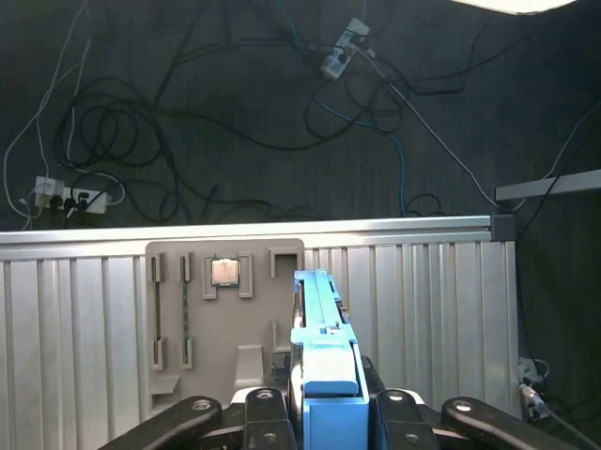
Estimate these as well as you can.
Prompt: closer one? the spot at pixel column 250, row 65 / the ribbed desk seen at column 75, row 320
Response: ribbed desk seen at column 75, row 320

Prompt: From the camera, how far is the spot at pixel column 82, row 340, in meters? Number only.
Response: 0.48

Prompt: From the viewpoint of this shot, is the spot at pixel column 139, row 220 under 0.81 meters away?
Response: nope

Prompt: Tell me how far into the scene the spot at pixel column 145, row 215 sits, measured from the camera. Answer in meters. Number only.
Response: 1.28

Prompt: Can you tell how far the spot at pixel column 538, row 40 is from the camera, in meters? Number only.
Response: 1.44

Prompt: Find the depth of the spot at pixel column 508, row 385. Answer in meters. Number only.
Response: 0.54

Prompt: From the camera, how far is the spot at pixel column 0, row 176, in meters? Number only.
Response: 1.23

